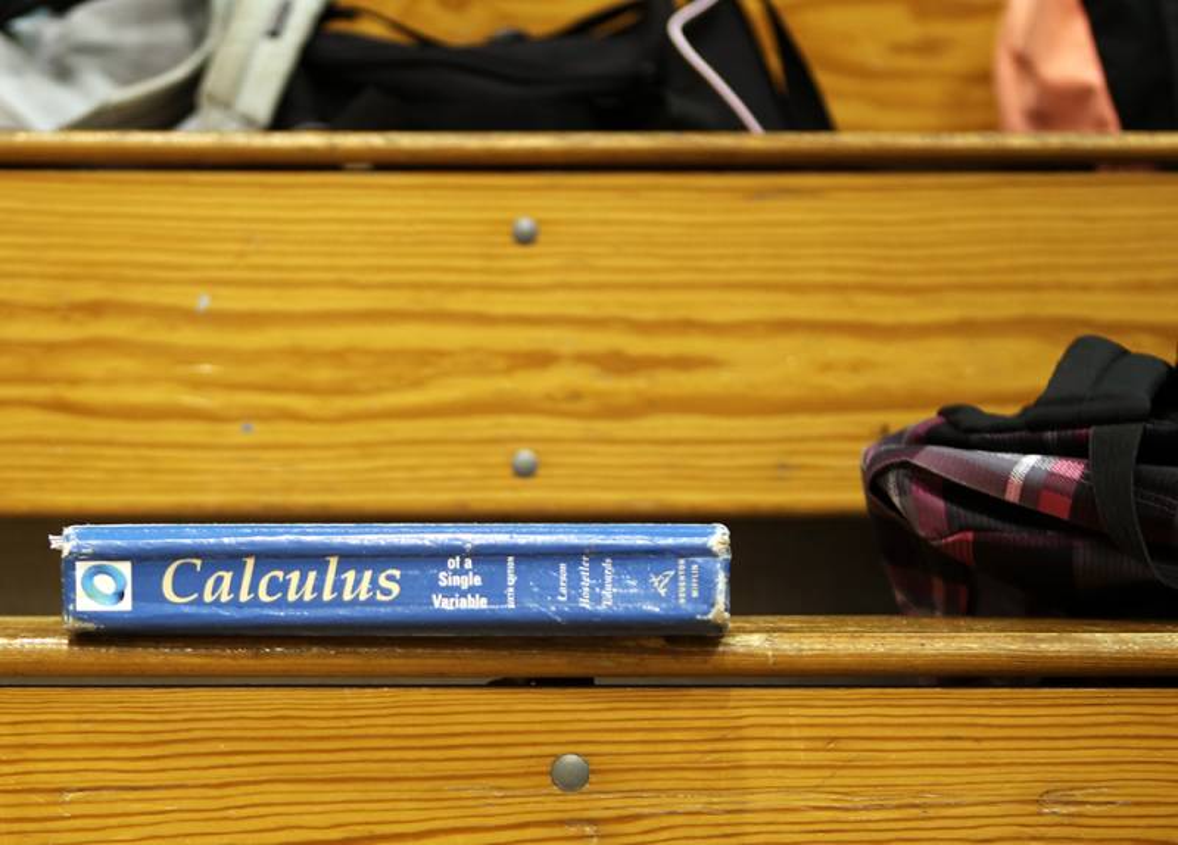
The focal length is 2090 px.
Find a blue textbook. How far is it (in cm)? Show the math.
Location: (399, 577)
Endpoints: (64, 577), (723, 577)
Apparent span = 723 - 64 = 659 px
Physical span ≈ 25.8 cm
Depth = focal length * physical span / apparent span = 2090 * 25.8 / 659 = 81.8 cm
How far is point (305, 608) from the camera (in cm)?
81.8
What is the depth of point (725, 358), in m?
1.202
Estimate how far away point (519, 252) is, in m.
1.209
